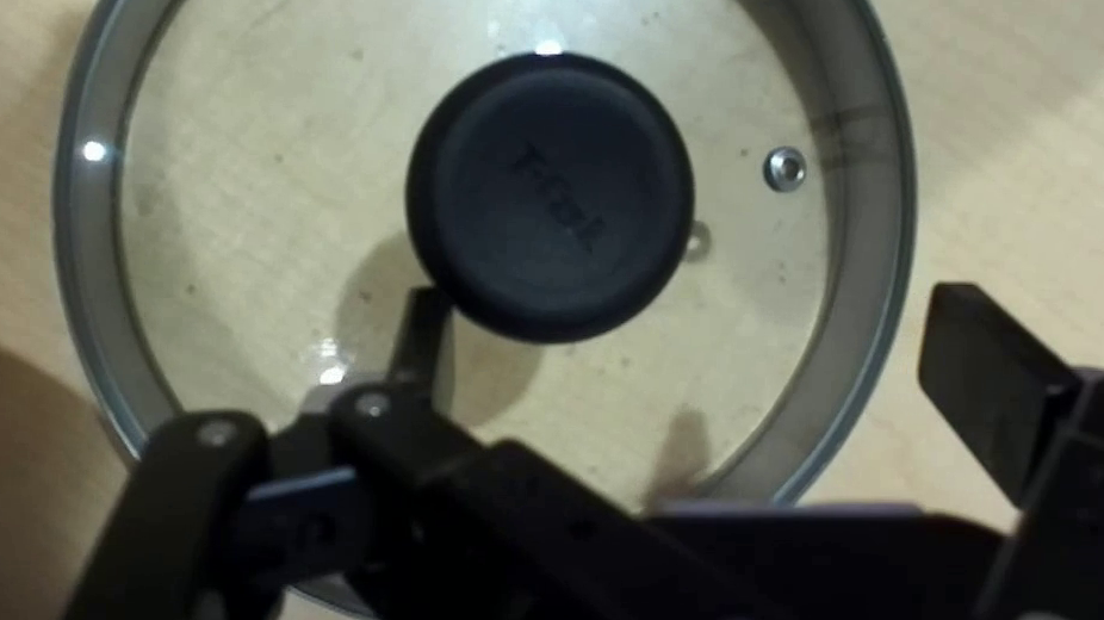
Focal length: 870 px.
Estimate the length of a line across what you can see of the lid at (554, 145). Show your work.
True size ≈ 22.3 cm
Opposite edges: (69, 92), (912, 185)
Size in the image = √((912 - 69)² + (185 - 92)²) = 848 px
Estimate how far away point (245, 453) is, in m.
0.10
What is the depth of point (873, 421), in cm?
26.4
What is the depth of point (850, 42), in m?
0.25
